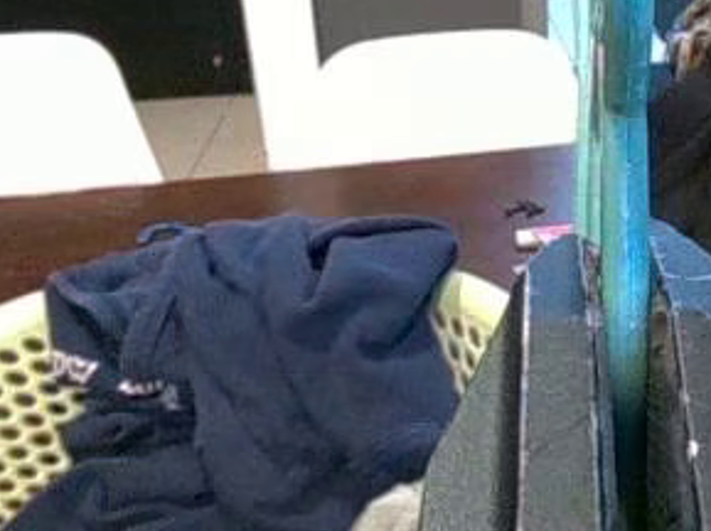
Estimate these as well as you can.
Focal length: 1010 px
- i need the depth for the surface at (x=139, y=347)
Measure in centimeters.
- about 46.6 cm
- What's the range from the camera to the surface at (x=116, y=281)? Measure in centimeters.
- about 51.0 cm
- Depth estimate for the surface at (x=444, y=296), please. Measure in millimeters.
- about 470 mm
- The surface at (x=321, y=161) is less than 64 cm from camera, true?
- no
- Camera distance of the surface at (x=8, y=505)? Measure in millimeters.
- about 500 mm
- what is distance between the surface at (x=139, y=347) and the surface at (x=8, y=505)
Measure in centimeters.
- about 9.8 cm
